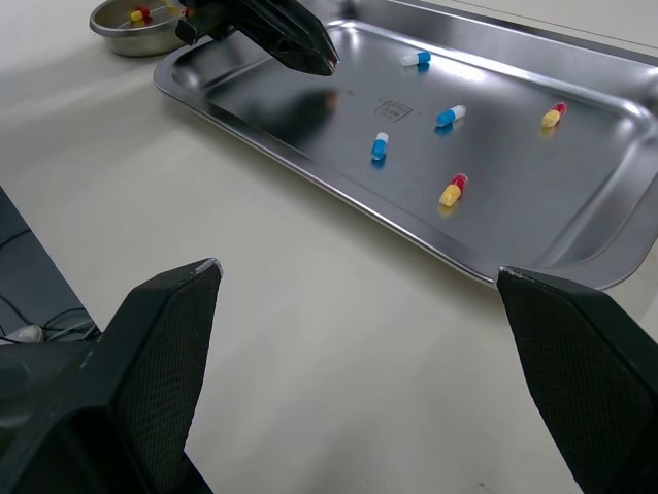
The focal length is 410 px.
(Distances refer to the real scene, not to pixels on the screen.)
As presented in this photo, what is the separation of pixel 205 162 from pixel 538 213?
0.19 meters

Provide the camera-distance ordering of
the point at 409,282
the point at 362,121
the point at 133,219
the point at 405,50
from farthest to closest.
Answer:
the point at 405,50
the point at 362,121
the point at 133,219
the point at 409,282

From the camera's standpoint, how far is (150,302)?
2.78 inches

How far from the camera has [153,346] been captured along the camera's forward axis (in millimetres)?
64

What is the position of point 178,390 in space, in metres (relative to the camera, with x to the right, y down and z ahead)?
(-0.027, 0.026, 0.073)

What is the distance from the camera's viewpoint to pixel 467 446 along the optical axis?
0.13m

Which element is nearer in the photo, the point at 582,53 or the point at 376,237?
the point at 376,237

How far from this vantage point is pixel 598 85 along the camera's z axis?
0.25 m

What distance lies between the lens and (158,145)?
26.9 cm

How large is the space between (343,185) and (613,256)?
0.11 metres

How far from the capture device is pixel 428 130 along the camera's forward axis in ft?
0.82

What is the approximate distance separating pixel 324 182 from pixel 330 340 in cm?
7.4

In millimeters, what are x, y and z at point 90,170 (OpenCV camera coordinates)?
(-154, -49, 258)

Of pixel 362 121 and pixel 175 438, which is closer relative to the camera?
pixel 175 438

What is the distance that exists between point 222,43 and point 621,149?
277 millimetres

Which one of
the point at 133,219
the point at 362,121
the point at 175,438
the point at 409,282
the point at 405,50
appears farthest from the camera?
the point at 405,50

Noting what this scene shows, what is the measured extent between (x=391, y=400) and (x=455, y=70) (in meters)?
0.25

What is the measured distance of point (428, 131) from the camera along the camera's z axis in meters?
0.25

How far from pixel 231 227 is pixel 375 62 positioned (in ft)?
0.61

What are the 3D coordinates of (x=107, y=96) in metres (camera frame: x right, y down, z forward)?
(-0.177, -0.121, 0.320)

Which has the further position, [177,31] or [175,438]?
[177,31]

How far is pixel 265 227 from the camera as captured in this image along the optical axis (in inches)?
8.38

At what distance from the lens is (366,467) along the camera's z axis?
13.7 centimetres
